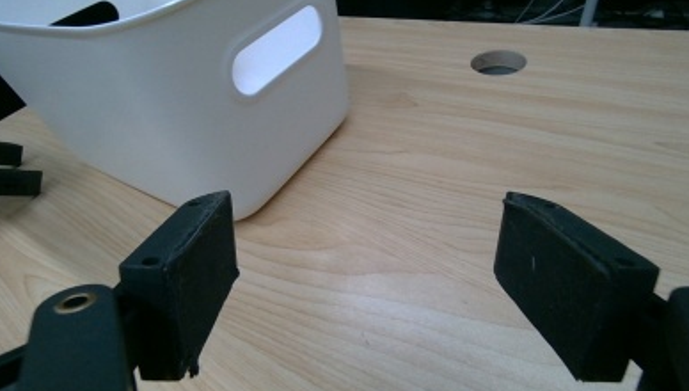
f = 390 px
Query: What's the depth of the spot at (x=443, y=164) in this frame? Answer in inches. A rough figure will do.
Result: Roughly 11 in from the viewpoint.
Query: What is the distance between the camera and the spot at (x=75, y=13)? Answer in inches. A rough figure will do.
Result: Roughly 14 in from the viewpoint.
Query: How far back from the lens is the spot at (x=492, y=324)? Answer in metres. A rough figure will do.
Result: I'd say 0.20 m.
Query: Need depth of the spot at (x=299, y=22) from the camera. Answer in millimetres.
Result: The camera is 334 mm from the spot at (x=299, y=22).
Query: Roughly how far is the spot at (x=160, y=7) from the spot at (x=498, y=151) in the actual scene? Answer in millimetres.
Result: Roughly 233 mm in a straight line.
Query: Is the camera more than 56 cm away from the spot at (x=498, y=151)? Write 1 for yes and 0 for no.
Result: 0
